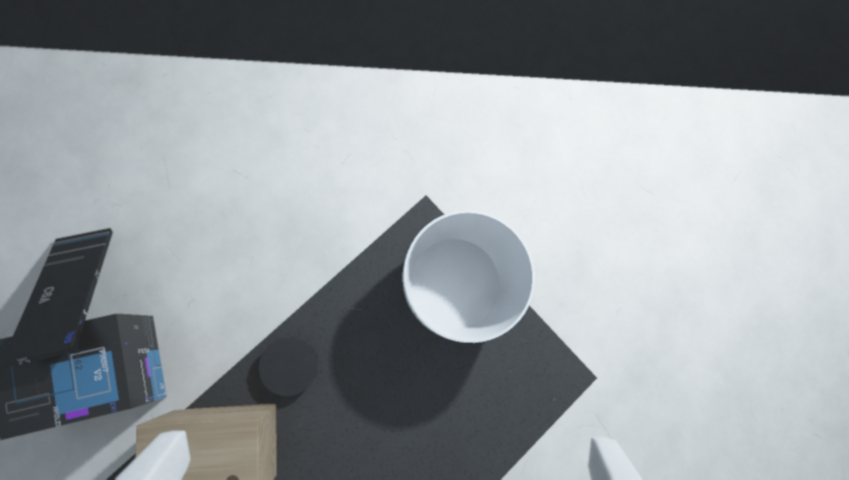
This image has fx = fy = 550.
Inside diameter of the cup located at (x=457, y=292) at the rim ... 92mm
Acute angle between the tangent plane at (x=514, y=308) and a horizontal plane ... 86 degrees
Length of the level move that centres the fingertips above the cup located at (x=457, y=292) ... 91mm
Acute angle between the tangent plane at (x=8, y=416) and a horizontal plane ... 0 degrees
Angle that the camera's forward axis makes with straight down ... 11 degrees
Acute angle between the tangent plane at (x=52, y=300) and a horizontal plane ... 42 degrees
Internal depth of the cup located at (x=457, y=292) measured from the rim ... 70mm
